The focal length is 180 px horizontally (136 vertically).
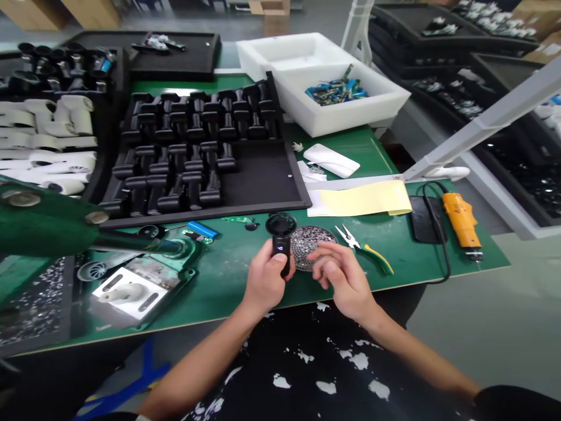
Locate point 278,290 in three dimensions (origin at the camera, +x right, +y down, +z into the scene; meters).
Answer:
(-0.001, 0.140, 0.240)

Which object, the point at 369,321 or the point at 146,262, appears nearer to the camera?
the point at 369,321

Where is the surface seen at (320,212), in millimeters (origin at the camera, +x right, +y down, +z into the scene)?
(92, 7, 413)

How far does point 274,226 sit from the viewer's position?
0.25 meters

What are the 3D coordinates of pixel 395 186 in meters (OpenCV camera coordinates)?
(0.261, -0.072, 0.393)

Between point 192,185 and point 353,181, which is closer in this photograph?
point 192,185

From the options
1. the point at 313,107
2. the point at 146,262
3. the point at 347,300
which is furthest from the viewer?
the point at 313,107

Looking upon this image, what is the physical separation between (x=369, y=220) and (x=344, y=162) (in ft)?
0.70

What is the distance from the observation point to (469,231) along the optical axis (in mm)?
372

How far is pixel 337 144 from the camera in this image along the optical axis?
1.919ft

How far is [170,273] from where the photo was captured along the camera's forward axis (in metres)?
0.34

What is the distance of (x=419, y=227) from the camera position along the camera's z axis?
1.309 feet

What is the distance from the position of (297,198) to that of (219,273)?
0.860 ft

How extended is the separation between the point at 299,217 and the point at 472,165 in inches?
22.47

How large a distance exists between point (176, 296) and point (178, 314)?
0.136ft

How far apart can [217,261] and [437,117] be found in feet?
2.76

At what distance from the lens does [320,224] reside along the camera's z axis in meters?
0.41

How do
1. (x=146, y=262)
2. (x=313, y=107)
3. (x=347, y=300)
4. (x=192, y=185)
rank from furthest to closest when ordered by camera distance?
(x=313, y=107) > (x=192, y=185) > (x=146, y=262) > (x=347, y=300)

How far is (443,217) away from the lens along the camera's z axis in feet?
1.34

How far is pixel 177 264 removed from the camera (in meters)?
0.35

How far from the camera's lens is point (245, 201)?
0.41 m

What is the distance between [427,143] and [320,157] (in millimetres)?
436
